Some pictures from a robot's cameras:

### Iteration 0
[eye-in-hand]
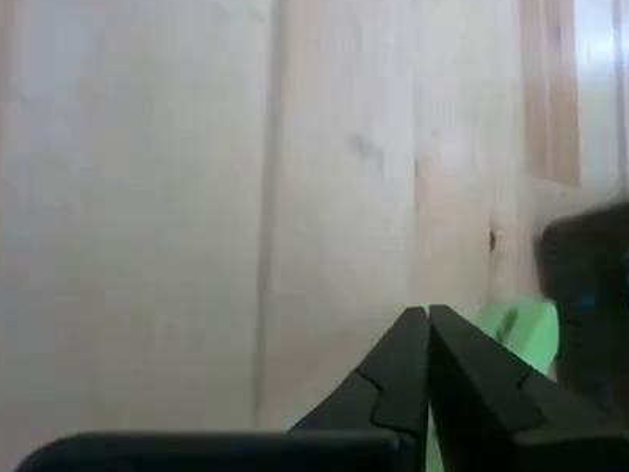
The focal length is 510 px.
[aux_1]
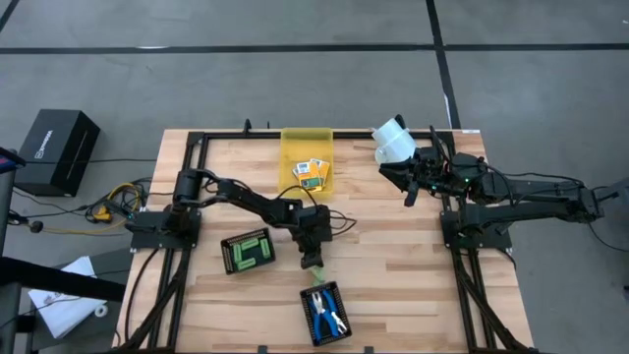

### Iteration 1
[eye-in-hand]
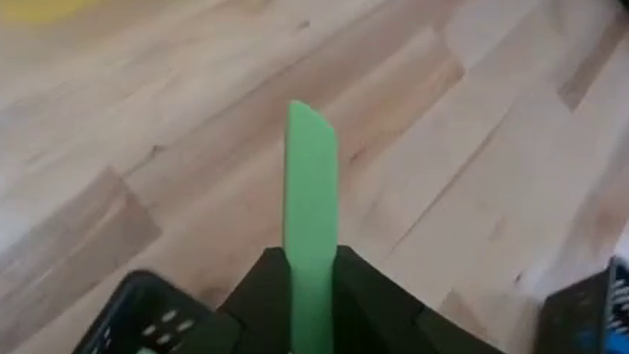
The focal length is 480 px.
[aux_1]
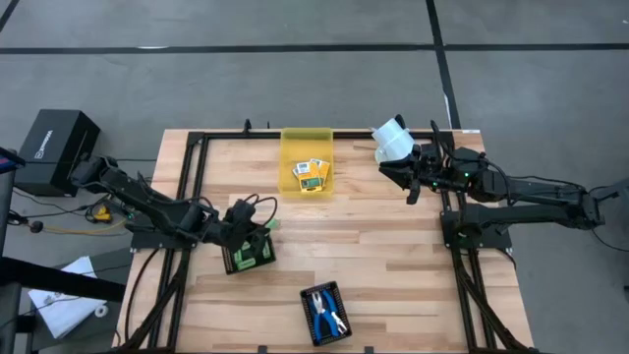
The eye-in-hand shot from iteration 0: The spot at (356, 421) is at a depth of 0.060 metres.
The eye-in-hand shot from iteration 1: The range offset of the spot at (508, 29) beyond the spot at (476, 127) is 0.067 metres.
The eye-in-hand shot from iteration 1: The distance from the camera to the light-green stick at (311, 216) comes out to 0.104 metres.
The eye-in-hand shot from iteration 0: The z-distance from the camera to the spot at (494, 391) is 0.066 metres.
